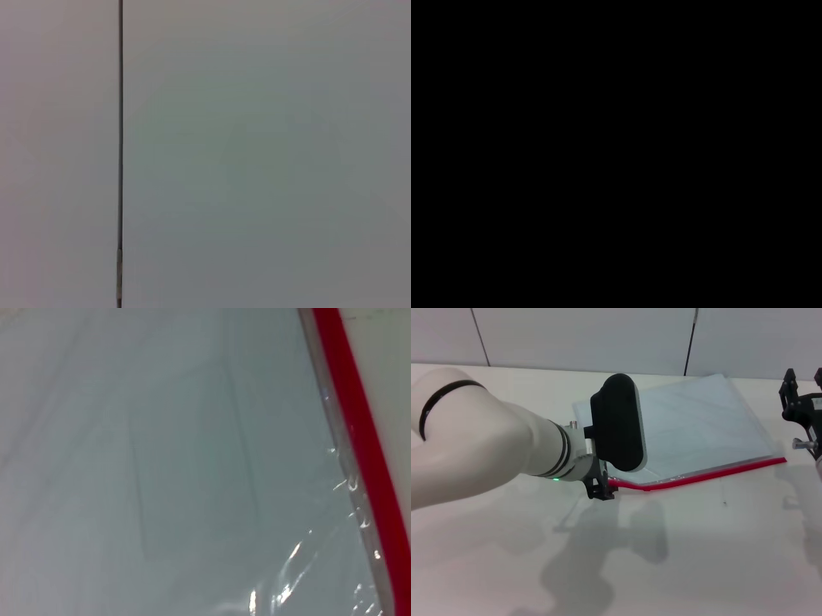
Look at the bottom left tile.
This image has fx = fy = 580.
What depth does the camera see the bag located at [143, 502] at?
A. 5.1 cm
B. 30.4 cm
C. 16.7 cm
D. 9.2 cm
B
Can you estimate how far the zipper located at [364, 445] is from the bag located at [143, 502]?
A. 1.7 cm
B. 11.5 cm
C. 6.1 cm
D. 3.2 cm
B
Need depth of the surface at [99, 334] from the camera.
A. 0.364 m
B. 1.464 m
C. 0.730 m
A
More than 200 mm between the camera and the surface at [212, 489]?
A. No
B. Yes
B
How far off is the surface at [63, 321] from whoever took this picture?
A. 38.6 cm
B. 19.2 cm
A
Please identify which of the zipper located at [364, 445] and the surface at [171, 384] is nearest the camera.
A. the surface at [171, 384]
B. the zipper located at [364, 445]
B
